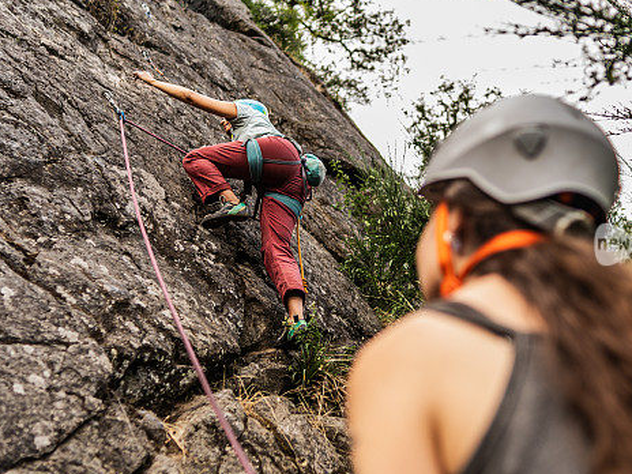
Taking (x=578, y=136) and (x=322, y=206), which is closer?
(x=578, y=136)

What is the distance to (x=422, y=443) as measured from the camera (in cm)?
105

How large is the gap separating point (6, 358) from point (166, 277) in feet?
5.06

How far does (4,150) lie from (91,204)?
0.65 m

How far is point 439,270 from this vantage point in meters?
1.42

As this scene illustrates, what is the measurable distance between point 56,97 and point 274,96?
199 inches

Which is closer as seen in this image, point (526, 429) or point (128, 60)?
point (526, 429)

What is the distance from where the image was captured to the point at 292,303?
17.3 ft

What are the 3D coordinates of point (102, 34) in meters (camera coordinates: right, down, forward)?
(-2.24, -2.14, 6.95)

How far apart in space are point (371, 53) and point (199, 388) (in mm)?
17893

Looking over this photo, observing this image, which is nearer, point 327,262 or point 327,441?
point 327,441

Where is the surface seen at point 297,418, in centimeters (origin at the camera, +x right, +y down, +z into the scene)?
(-12, 127, 448)

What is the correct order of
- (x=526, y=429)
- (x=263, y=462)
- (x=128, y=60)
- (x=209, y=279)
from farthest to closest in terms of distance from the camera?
1. (x=128, y=60)
2. (x=209, y=279)
3. (x=263, y=462)
4. (x=526, y=429)

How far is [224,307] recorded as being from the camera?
16.4 feet

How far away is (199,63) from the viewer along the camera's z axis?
8.43m

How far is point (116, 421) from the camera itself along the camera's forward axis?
343 centimetres

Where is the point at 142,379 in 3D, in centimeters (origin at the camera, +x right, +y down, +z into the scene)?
(-102, 84, 383)

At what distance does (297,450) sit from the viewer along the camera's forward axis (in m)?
4.21

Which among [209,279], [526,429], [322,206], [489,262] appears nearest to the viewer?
[526,429]

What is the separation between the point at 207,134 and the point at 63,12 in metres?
1.81

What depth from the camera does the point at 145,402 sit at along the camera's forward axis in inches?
149

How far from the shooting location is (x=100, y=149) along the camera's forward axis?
5.20 metres

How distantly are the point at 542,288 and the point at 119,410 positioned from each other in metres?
2.93
